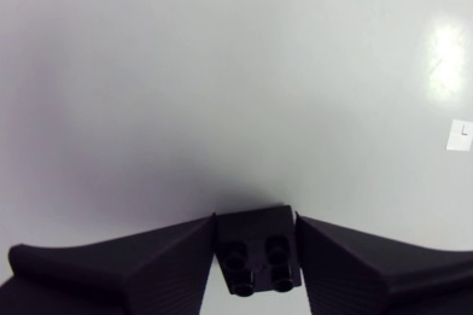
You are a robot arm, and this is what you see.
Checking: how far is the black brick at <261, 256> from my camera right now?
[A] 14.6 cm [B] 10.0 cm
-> [B]
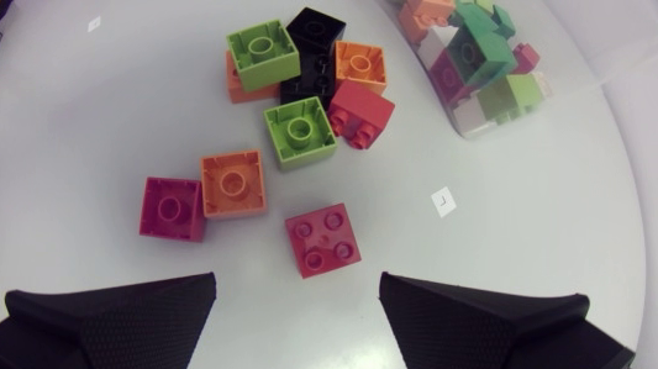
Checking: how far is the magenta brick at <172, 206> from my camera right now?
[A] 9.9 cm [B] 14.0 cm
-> [B]
